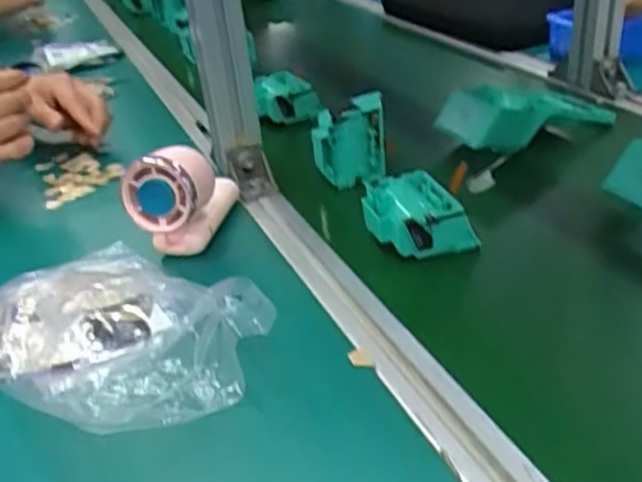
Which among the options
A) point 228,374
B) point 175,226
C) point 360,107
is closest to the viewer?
point 228,374

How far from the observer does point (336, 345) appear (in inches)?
16.69

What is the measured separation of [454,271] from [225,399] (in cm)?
21.6

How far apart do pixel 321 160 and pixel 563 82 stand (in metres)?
0.38

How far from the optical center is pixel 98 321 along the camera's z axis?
18.22 inches

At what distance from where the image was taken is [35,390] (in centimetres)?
42.3

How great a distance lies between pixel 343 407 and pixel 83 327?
182 millimetres

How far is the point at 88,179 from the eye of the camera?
2.283ft

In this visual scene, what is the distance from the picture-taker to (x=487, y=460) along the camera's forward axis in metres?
0.35

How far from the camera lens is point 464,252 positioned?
1.738ft

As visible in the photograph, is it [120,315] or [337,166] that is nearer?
[120,315]

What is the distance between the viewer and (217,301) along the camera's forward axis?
0.42 metres

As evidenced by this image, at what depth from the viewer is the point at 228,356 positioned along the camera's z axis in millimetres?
412

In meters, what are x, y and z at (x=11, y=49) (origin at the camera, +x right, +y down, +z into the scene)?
(-0.504, -0.313, 1.145)

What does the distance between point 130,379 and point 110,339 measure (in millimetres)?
38

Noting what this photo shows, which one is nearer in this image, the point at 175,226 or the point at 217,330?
the point at 217,330

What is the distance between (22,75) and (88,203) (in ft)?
0.42

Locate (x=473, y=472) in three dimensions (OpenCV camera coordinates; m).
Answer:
(0.078, 0.118, 0.347)

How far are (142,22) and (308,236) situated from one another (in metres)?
0.97

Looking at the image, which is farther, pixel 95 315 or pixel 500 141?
pixel 500 141

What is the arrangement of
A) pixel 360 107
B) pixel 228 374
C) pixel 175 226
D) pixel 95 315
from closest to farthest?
pixel 228 374, pixel 95 315, pixel 175 226, pixel 360 107

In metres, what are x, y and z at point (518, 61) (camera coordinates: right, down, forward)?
(0.275, -0.249, 0.940)

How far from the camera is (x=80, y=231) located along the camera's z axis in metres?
0.68
